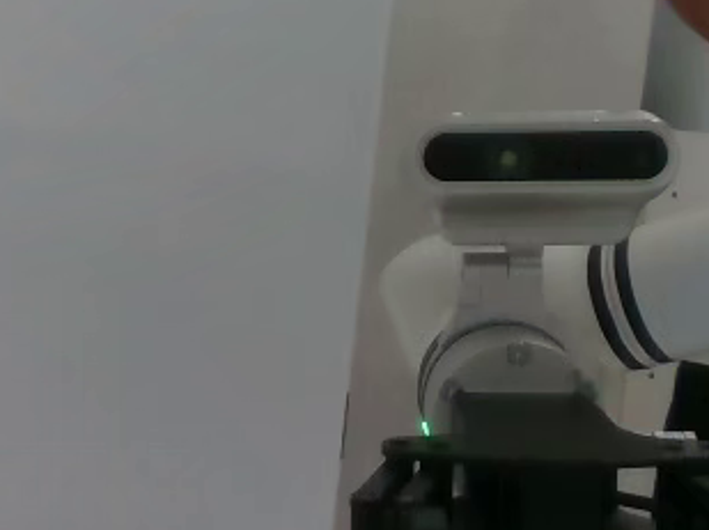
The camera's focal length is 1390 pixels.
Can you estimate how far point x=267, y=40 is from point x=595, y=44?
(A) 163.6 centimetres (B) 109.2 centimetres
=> B
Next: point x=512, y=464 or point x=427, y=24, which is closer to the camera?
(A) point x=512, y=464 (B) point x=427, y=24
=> A
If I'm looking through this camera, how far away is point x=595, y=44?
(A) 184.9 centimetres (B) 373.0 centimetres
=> A
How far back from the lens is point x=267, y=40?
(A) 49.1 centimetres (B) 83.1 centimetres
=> B
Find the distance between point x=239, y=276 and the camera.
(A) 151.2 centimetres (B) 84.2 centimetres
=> B
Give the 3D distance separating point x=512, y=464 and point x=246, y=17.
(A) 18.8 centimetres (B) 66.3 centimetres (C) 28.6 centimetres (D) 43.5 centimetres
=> D
